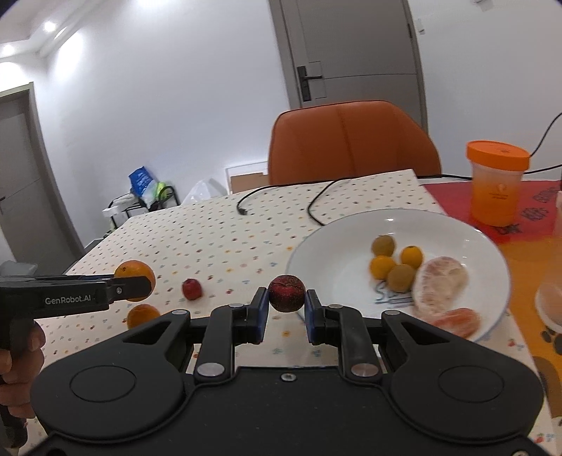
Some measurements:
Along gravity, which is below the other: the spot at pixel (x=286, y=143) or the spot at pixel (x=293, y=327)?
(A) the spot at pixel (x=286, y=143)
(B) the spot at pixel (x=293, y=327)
(B) the spot at pixel (x=293, y=327)
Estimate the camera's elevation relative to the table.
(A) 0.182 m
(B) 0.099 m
(A) 0.182 m
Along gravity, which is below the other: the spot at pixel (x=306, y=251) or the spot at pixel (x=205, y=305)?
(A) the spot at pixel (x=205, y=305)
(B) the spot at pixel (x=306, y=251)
(A) the spot at pixel (x=205, y=305)
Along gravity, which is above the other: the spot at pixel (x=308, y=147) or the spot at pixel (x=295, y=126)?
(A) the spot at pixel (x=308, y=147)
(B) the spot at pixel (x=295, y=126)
(B) the spot at pixel (x=295, y=126)
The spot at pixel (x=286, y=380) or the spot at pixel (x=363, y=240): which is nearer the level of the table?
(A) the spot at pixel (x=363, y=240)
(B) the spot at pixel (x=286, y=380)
(A) the spot at pixel (x=363, y=240)
